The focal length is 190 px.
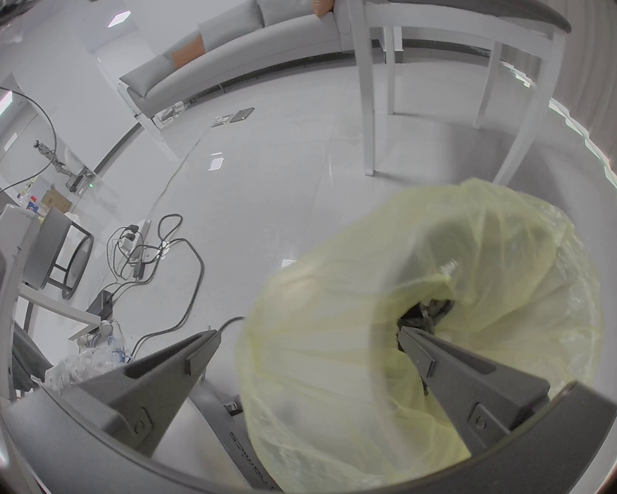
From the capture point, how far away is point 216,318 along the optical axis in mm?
411

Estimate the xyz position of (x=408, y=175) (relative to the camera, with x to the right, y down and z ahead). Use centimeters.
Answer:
(27.0, -18.8, 46.0)

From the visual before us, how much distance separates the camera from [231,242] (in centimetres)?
50.4

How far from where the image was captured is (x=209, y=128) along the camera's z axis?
3.265 feet

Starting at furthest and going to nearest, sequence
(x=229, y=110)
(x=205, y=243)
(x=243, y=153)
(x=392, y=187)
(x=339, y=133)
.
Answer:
(x=229, y=110)
(x=243, y=153)
(x=339, y=133)
(x=205, y=243)
(x=392, y=187)

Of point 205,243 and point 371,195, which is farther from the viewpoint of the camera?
point 205,243

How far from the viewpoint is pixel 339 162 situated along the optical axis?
0.546 m

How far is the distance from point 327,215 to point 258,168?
0.343m

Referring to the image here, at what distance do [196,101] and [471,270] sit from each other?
2.616 metres

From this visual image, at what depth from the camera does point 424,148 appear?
49.3 cm

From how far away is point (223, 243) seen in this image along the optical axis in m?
0.511

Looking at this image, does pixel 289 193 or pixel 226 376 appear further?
pixel 289 193

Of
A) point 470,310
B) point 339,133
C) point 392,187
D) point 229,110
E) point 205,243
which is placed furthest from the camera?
point 229,110

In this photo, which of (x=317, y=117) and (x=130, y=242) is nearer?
(x=130, y=242)

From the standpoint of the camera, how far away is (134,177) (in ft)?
3.365

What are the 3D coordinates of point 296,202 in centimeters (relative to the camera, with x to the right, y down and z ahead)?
(-3.1, -11.9, 51.1)

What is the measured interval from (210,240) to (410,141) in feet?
2.278

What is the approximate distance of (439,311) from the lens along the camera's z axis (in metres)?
0.195

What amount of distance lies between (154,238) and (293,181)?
0.575 metres

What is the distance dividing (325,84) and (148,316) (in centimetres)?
137.4

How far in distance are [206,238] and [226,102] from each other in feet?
4.301

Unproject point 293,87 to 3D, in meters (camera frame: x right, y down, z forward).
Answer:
(-0.094, -1.020, 0.995)

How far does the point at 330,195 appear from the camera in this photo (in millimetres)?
493
